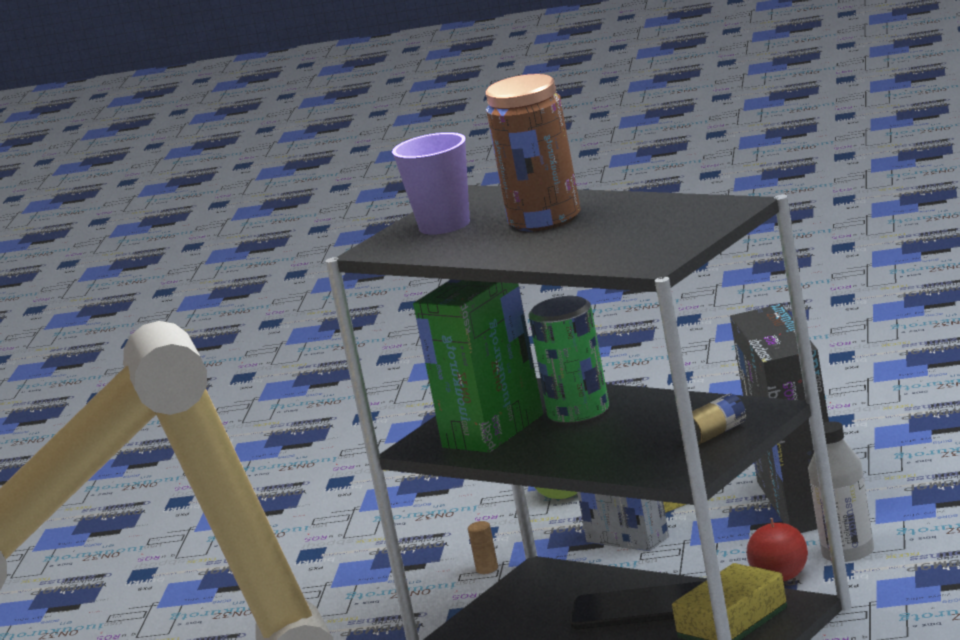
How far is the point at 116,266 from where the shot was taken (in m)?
4.708

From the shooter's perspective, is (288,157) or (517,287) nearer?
(517,287)

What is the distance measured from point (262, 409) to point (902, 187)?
103.7 cm

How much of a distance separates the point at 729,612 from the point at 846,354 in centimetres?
81.5

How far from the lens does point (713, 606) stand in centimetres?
290.6

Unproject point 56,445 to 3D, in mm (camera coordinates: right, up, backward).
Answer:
(-420, -124, -2937)

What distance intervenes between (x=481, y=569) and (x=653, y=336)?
2.320ft

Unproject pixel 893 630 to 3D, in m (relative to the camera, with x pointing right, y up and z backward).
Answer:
(0.425, -0.319, -3.043)

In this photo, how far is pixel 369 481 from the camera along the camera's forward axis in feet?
12.066

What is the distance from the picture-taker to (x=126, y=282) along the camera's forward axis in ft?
15.158

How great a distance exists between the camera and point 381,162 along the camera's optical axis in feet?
16.343

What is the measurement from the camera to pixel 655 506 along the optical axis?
10.936 ft

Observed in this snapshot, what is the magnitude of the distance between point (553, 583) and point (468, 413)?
0.300 meters

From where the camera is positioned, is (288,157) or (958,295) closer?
(958,295)

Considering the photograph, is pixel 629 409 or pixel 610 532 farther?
pixel 610 532

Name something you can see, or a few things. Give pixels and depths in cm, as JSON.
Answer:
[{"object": "bottle", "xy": [844, 497], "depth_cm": 318.9}, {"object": "can", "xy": [569, 359], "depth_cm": 306.5}]

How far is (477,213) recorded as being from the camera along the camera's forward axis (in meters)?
3.092

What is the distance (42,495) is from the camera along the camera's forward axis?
2946 mm
